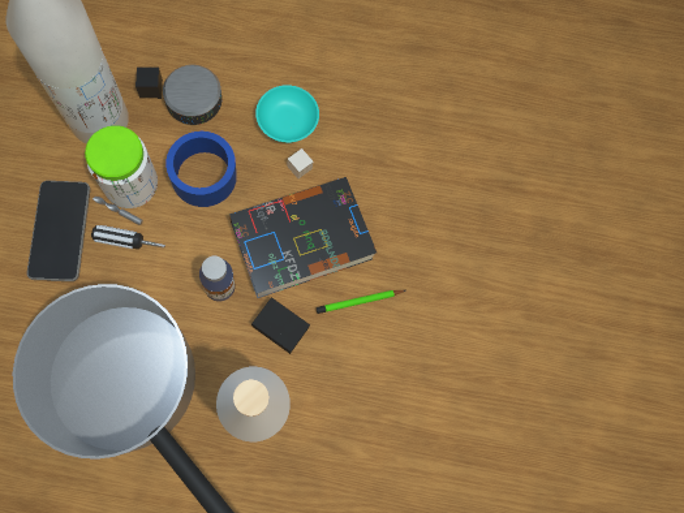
Query: I'm checking: the surface at (65, 317) further than 1.7 metres from the camera?
Result: no
Query: Tell me how far into the scene the bottle at pixel (216, 279) sits, measured from the camera. Roughly is fine. Tell me briefly.
Result: I'd estimate 0.74 metres.
Query: Find which of the surface at (184, 477) and the block at pixel (149, 82) lies farther from the camera. Tell me briefly.
Result: My answer is the block at pixel (149, 82).
Query: How far apart are the surface at (65, 317) and the block at pixel (149, 82) in real space, point to point? Roughly is fine. Tell me briefly.
Result: 0.36 metres
Query: How far away does the bowl at pixel (287, 113) sit from the point where this was shot? Roughly is fine. Tell me briefly.
Result: That's 0.92 metres.
Query: what's the real distance the bowl at pixel (287, 113) to the bottle at pixel (216, 279)
Roughly is fine. Tell me briefly.
Result: That's roughly 0.31 metres.
Query: What's the depth to the surface at (163, 387)? Roughly is fine. Tell me briefly.
Result: Estimated at 0.79 metres.
